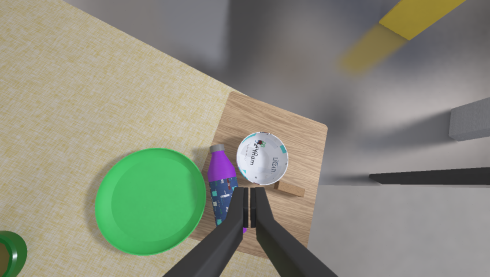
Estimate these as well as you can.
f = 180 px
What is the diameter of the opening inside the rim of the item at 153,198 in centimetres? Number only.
18.6
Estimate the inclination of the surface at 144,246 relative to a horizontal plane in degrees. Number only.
38
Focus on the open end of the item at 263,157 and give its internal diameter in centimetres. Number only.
10.6
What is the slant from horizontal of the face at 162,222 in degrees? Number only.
0
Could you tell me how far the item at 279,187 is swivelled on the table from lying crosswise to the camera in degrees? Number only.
16
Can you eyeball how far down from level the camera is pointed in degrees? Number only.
73
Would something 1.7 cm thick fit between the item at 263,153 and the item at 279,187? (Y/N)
N
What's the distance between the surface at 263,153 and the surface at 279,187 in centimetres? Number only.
8.2
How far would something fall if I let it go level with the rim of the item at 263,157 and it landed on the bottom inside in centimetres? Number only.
4.3
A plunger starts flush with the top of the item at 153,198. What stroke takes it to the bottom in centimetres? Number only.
1.8
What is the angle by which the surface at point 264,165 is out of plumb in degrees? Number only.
89
